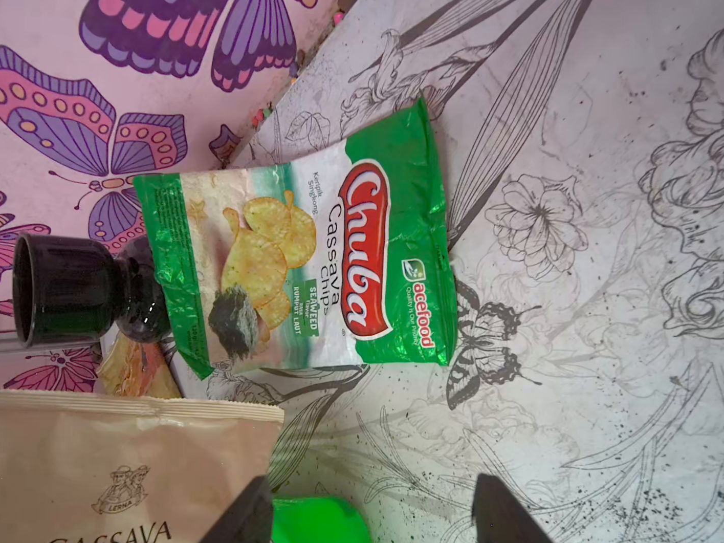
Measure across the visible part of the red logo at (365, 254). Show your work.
Physical size ≈ 14.1 cm
Edges: (363, 160), (367, 340)
Size in pixels = √((367 − 363)² + (340 − 160)²) = 180 px
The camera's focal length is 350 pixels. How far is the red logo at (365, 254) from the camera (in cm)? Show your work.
Distance = focal length × physical size / size in pixels = 350 × 14.1 / 180 = 27.4 cm
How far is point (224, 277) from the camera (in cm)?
33.6
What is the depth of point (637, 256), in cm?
18.9
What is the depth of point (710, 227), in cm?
17.2
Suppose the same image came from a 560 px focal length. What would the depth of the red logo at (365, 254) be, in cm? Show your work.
Distance = focal length × physical size / size in pixels = 560 × 14.1 / 180 = 43.9 cm
